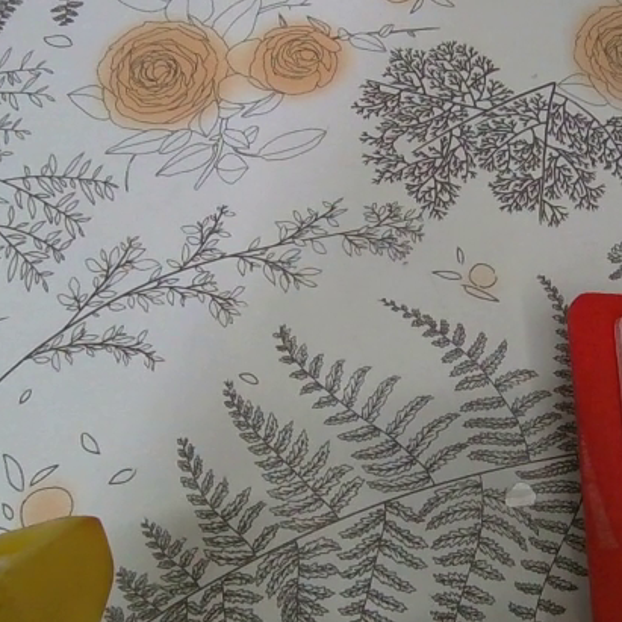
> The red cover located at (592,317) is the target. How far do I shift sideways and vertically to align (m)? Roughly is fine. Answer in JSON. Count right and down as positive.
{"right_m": 0.05, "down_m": -0.01}
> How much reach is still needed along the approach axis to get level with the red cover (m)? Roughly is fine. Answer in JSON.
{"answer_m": 0.06}
